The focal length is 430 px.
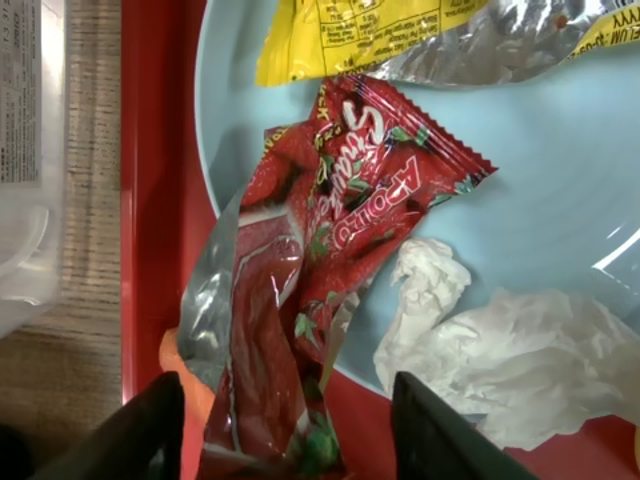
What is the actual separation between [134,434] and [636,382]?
117mm

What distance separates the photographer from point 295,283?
110 mm

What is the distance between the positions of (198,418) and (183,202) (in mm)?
74

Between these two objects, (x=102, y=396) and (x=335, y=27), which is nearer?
(x=335, y=27)

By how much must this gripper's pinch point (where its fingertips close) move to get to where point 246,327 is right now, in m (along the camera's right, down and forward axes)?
(-0.009, -0.014, 0.002)

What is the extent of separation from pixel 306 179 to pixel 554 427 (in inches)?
3.67

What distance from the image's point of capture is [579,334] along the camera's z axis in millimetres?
114

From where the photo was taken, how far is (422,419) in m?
0.07

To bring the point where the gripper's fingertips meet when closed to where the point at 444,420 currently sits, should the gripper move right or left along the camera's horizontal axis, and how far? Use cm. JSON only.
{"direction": "right", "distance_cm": 2.8}

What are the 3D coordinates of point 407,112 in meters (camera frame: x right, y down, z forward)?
(0.025, -0.036, 0.125)

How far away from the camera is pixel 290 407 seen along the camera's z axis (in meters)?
0.10

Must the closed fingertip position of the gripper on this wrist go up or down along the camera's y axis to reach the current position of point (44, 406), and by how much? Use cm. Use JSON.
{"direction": "down", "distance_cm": 2.8}

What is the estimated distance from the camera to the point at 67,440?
15.4cm

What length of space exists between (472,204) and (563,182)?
0.03 meters

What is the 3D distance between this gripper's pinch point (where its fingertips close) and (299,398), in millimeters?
5

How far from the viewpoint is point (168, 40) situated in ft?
0.43

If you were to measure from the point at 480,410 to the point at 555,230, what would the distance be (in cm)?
6.3

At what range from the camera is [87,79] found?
0.14 metres

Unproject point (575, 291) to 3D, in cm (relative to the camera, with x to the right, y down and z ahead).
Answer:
(8.3, 1.7, 14.5)

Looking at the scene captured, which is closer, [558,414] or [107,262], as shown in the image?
[558,414]

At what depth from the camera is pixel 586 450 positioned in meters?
0.15

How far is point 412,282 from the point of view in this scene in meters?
0.14

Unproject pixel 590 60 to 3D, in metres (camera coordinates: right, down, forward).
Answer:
(0.083, -0.055, 0.138)

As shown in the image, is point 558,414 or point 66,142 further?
point 66,142

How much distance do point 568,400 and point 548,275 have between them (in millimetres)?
44
